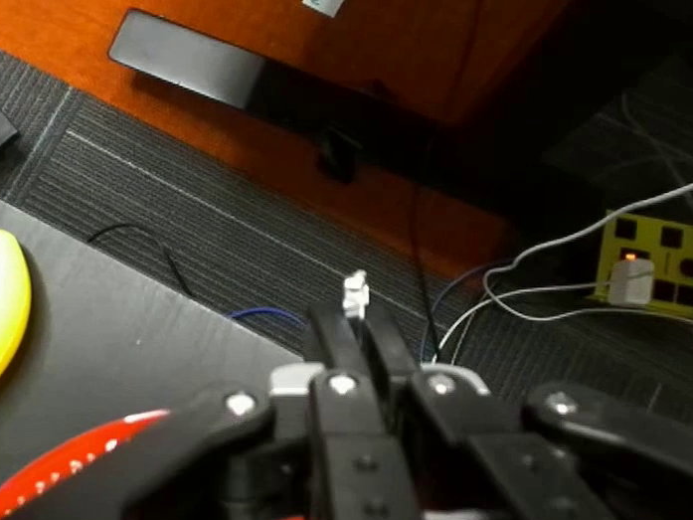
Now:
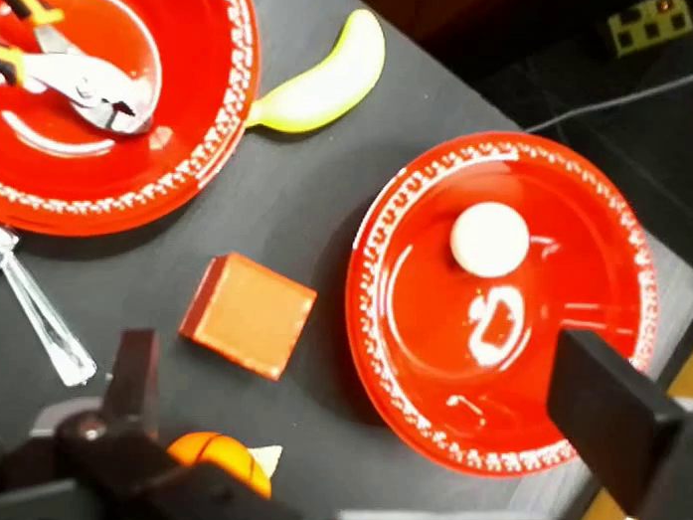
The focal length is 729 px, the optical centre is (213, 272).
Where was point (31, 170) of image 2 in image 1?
out of view
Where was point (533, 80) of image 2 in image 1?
[637, 136]
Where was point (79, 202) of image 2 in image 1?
out of view
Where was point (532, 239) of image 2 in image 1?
out of view
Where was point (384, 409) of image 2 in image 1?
out of view
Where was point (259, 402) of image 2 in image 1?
out of view
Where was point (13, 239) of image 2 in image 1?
out of view
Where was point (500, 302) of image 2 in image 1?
out of view
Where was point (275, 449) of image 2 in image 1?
out of view
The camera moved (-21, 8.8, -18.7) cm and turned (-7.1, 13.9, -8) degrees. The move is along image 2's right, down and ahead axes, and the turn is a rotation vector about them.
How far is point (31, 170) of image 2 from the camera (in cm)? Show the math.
Match in image 1: out of view, so can't triangulate
Estimated depth: about 35.4 cm
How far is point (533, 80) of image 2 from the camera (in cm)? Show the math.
Match in image 1: (637, 136)
Lens distortion: small
Corrected for the turn = (637, 136) rotated by (7.1, -13.9, 8) degrees = (452, 104)
Shift in x = 452 - 533 = -81 px
Pixels from centre = 452 - 213 = 239 px
Depth = (focal length * move right - pixels from centre * move ahead) / shift = (729 * (-21) - 239 * (-18.7)) / (-81) = (-15309 - (-4469.3)) / (-81) = -10839.7 / (-81) = 133.8 cm
